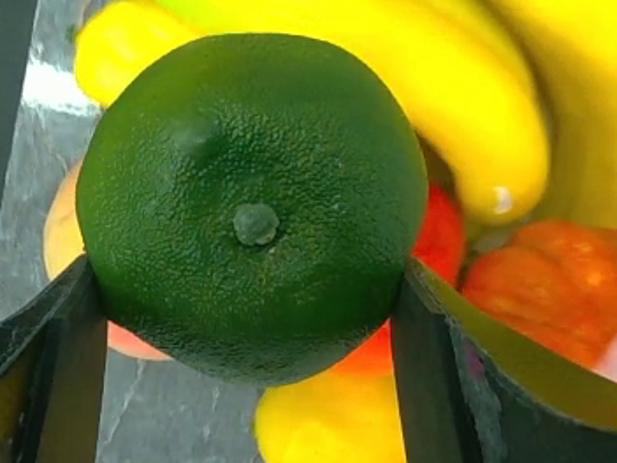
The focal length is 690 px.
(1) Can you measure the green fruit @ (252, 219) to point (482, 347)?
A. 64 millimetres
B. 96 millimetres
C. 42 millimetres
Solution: C
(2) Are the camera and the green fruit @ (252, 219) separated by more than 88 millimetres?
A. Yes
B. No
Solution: A
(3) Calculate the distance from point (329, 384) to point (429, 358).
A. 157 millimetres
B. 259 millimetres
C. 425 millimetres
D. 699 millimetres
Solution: A
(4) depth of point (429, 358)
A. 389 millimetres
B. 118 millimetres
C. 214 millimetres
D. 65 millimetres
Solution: B
